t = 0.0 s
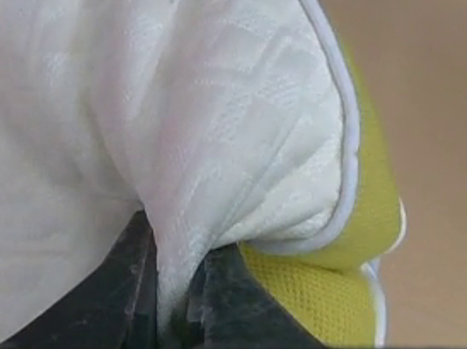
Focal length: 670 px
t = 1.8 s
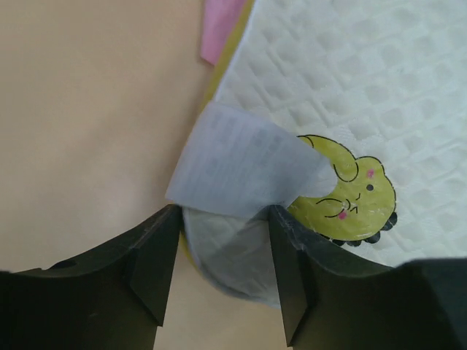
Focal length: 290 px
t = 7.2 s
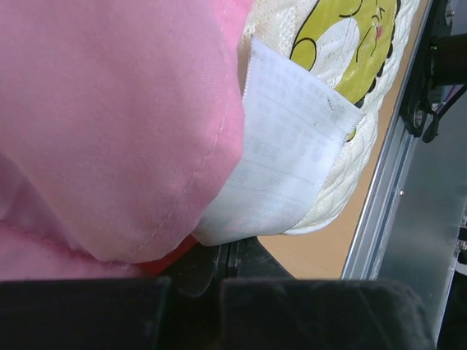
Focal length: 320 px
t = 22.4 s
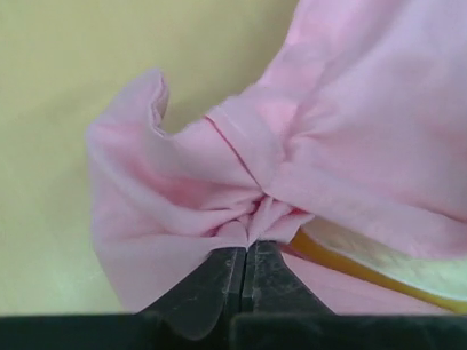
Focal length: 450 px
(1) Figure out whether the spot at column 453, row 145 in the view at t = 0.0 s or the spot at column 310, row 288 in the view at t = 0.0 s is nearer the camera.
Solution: The spot at column 310, row 288 in the view at t = 0.0 s
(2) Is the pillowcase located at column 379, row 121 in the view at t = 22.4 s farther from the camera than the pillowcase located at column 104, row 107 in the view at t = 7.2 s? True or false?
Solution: True
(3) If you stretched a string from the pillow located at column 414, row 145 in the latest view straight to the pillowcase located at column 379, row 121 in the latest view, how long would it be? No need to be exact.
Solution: 24 mm
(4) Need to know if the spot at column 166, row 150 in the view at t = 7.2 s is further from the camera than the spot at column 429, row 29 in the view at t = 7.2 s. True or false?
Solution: False
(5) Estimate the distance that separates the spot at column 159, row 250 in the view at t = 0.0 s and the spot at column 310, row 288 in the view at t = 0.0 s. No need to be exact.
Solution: 37 mm
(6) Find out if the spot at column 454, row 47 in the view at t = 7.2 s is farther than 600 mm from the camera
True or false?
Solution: False
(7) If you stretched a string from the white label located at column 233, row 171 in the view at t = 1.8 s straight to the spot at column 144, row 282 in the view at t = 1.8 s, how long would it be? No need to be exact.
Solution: 61 mm
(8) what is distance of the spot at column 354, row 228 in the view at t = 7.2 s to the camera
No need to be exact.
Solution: 334 mm
